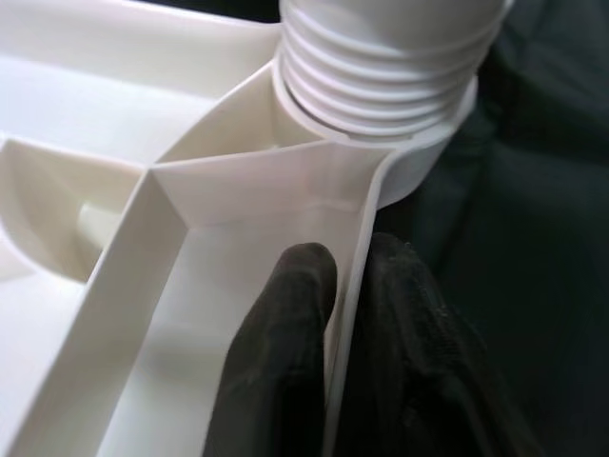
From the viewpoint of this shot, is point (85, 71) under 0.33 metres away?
Yes.
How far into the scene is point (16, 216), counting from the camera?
0.122 metres.
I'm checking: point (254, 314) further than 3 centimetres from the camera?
Yes.
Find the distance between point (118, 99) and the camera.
0.175 metres.
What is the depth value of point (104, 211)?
0.142 metres.
